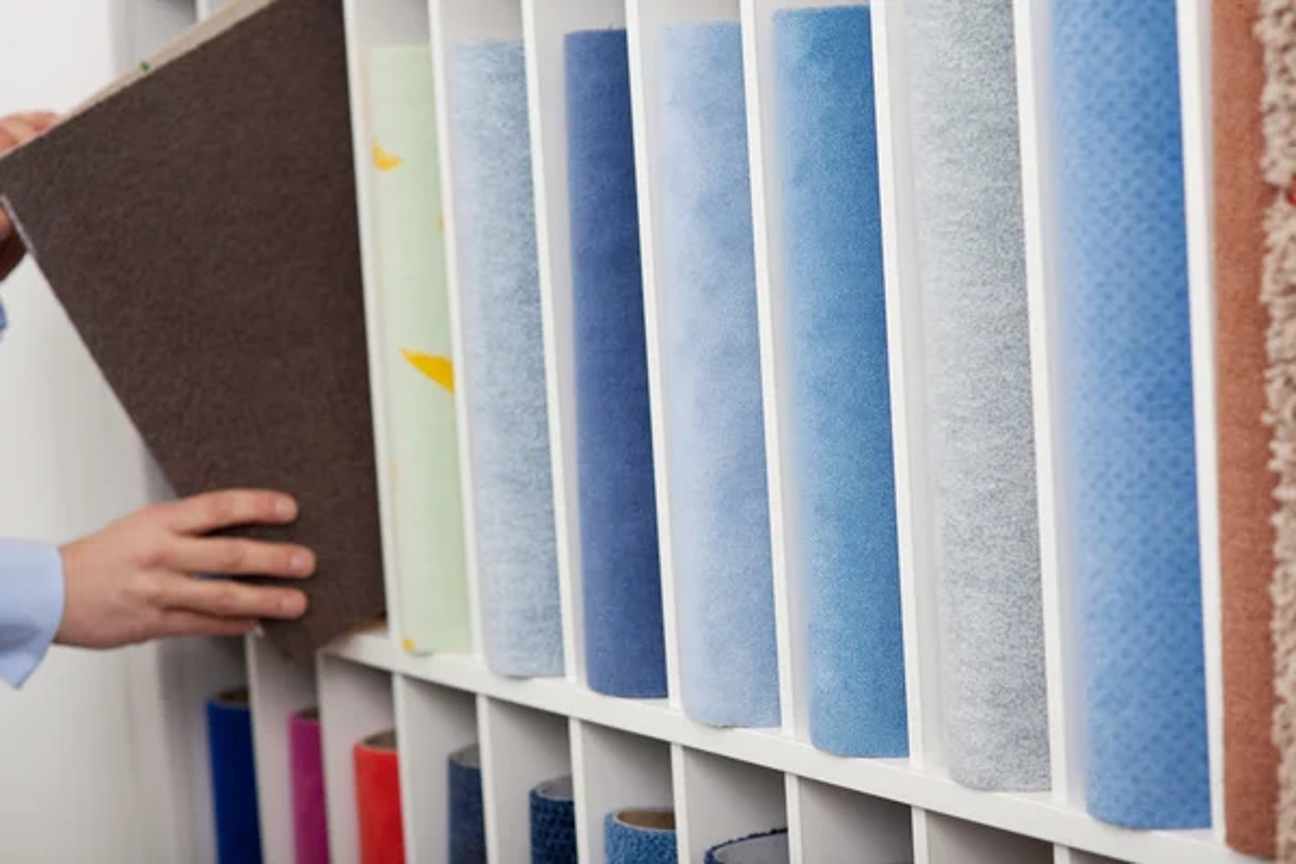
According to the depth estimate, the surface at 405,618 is 2.0 m from the camera.
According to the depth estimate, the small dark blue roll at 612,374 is 1.8 m from the camera.
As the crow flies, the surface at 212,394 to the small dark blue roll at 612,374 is 0.4 m.
